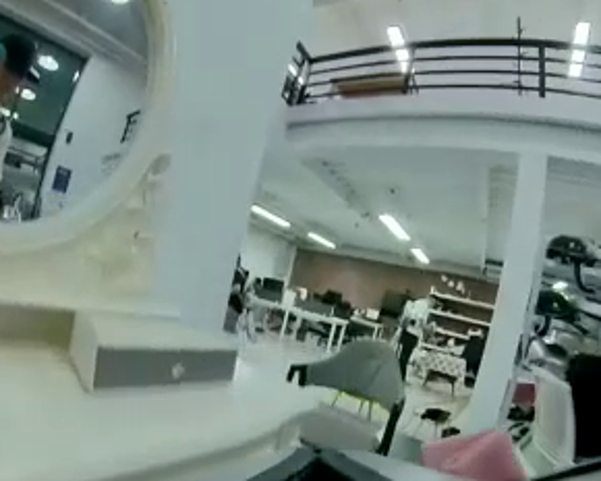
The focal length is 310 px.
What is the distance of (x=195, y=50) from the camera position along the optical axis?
71.4cm

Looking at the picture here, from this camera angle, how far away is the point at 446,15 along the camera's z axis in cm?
350.6

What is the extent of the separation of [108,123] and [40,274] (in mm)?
345

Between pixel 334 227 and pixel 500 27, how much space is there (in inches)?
146.85

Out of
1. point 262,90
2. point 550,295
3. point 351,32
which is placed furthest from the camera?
point 351,32

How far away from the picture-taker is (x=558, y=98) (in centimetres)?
198.5

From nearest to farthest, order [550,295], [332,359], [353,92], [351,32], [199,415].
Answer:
[199,415]
[332,359]
[550,295]
[353,92]
[351,32]

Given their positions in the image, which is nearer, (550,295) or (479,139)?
(550,295)

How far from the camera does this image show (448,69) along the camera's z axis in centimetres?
280.0

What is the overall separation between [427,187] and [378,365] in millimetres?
2879

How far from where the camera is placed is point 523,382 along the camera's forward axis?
6.042 feet

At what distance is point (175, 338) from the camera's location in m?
0.474

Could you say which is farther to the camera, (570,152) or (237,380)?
(570,152)

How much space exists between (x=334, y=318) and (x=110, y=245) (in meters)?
4.503

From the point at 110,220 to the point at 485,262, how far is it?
17.819 feet

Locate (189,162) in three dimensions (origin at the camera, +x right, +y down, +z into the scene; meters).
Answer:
(-0.272, -0.196, 0.757)

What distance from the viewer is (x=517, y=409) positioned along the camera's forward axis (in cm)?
183.7

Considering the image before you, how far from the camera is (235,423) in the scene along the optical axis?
0.376 meters

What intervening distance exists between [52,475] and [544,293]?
265.9 centimetres

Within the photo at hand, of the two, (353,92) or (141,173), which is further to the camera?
(353,92)

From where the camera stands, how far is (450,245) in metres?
5.255

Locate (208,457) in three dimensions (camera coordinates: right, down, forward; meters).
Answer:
(-0.115, 0.257, 0.313)

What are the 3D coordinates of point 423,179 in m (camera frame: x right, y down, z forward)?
(1.394, -0.726, 3.452)
